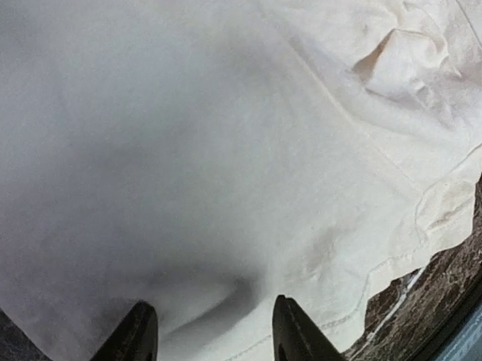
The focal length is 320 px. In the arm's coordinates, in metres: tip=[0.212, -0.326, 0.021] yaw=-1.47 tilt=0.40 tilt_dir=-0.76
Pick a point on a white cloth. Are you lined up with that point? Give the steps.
White cloth: at (205, 117)
Spot straight below the gripper: (207, 301)
Gap right in the image ~ 0.000 m
Gap up in the image ~ 0.061 m
Image right, in the arm's axes = (cos(yaw), sin(yaw)) = (cos(-1.47), sin(-1.47)) = (0.101, -0.995)
Image up, in the arm's axes = (-sin(yaw), cos(yaw)) = (0.995, 0.101)
Move = gap right * image right + gap up * image up = 0.000 * (0.101, -0.995) + 0.061 * (0.995, 0.101) = (0.061, 0.006) m
Target = tip + move = (0.212, -0.326) + (0.061, 0.006) = (0.273, -0.320) m
Distance to move = sqrt(0.061**2 + 0.006**2) = 0.061 m
Lined up (within 0.02 m)? 0.061 >= 0.02, so no
